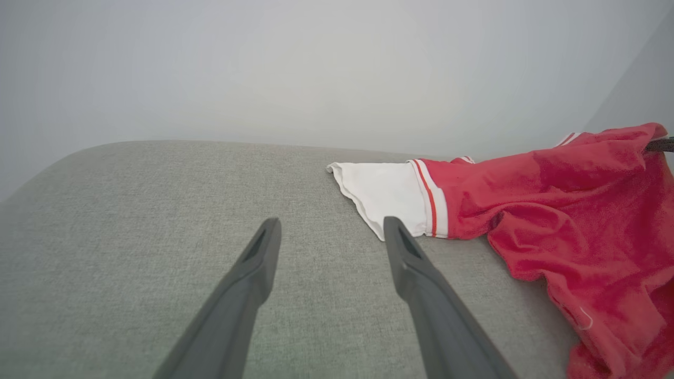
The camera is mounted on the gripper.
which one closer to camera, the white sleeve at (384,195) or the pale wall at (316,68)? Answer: the white sleeve
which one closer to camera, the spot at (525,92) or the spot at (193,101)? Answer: the spot at (193,101)
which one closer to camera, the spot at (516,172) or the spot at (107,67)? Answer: the spot at (516,172)
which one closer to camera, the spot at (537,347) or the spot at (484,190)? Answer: the spot at (537,347)
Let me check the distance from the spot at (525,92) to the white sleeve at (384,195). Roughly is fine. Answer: 51cm
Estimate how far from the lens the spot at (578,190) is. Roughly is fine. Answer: 23cm
